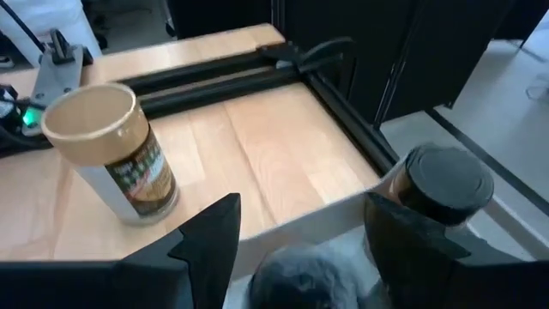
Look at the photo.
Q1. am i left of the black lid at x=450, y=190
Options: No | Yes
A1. Yes

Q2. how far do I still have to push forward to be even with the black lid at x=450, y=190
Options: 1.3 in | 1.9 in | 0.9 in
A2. 1.3 in

